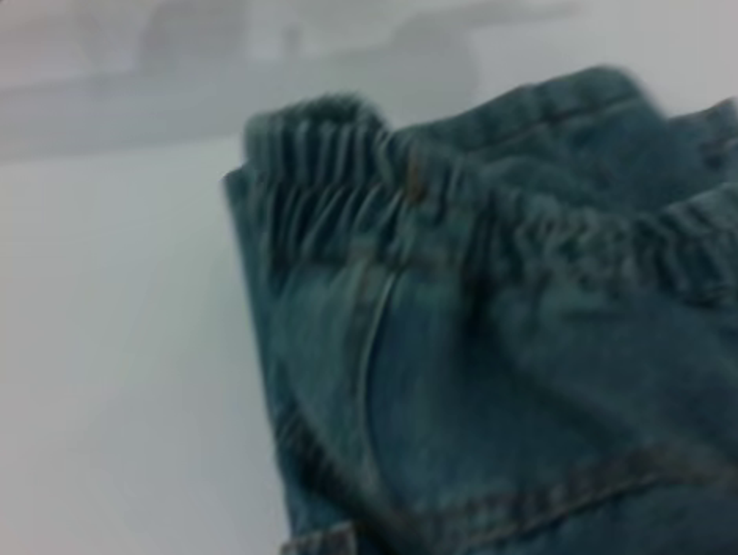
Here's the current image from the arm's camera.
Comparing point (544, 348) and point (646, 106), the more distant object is point (646, 106).
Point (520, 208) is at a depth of 33.4 centimetres.
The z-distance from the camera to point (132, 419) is 33.3 centimetres.
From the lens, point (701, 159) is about 36.2 centimetres away.
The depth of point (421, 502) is 27.7 centimetres.
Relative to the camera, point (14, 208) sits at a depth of 41.7 centimetres.
